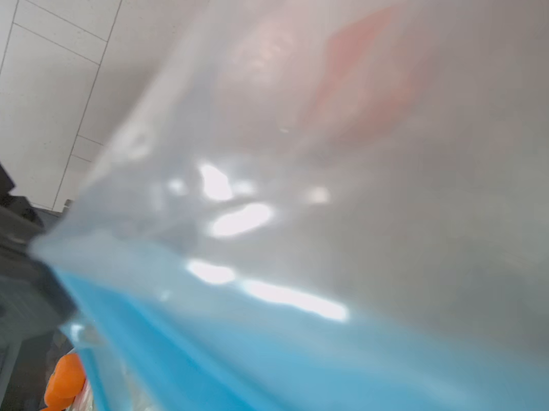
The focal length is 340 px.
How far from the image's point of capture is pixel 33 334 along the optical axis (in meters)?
0.099

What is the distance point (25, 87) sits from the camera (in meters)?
0.527

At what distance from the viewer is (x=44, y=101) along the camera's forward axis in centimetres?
54.4

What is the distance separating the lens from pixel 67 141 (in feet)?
1.910

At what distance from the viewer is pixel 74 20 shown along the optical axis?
1.655 feet

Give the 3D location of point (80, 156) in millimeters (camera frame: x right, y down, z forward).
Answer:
(-357, -83, 600)

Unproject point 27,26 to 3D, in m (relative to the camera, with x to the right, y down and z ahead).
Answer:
(-0.387, -0.260, 0.491)

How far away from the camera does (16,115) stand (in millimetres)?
542

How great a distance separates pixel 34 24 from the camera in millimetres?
492

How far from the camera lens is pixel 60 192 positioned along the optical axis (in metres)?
0.619

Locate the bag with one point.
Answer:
(433,151)
